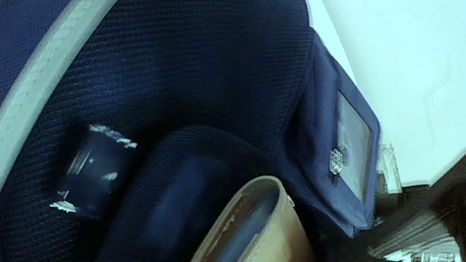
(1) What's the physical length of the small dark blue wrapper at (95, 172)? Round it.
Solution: I'd guess 3 cm.
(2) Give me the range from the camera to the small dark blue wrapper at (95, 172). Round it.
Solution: About 9 cm.
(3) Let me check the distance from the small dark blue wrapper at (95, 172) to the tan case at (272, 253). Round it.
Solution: ~7 cm
